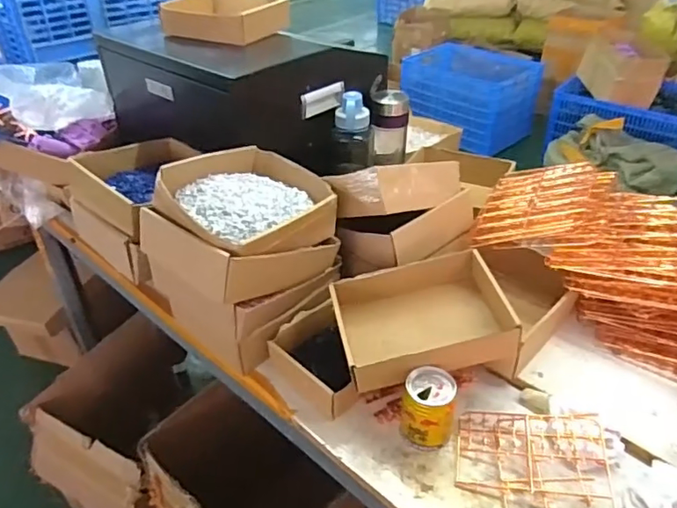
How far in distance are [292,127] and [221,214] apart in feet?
0.865

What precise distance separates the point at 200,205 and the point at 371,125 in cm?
38.8

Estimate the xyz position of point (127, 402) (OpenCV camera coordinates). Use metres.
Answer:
(-0.488, 0.346, 1.223)

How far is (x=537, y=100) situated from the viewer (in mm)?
2496

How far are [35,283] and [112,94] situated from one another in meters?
0.725

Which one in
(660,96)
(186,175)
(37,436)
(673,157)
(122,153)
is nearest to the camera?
(186,175)

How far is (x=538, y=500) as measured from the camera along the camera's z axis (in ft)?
1.952

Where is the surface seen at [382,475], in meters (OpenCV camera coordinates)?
(0.052, 0.262, 0.625)

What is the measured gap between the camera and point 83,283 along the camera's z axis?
1438mm

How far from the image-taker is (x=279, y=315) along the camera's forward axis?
74.1cm

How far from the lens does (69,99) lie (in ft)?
3.214

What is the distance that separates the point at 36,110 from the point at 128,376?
23.92 inches

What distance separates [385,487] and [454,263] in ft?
1.010

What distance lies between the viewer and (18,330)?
1499mm

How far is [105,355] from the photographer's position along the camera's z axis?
3.871 feet

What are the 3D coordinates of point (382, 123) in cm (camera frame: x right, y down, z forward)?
(8.3, -24.3, 98.1)

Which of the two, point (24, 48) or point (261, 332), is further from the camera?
point (24, 48)

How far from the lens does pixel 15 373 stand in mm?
1590

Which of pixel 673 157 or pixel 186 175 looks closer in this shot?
pixel 186 175

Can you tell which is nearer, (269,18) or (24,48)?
(269,18)

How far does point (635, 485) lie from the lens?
0.591m

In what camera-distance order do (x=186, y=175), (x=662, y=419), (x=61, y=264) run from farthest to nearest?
(x=61, y=264) > (x=186, y=175) > (x=662, y=419)

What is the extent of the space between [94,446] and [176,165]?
640mm
